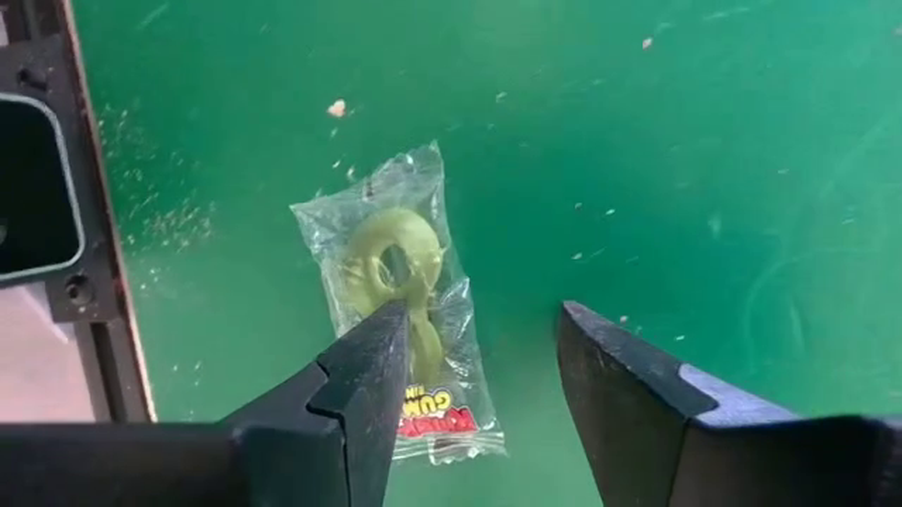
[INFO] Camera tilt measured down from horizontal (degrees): 77 deg
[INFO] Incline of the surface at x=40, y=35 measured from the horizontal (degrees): 12 deg
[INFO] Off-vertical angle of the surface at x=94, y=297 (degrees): 76 deg
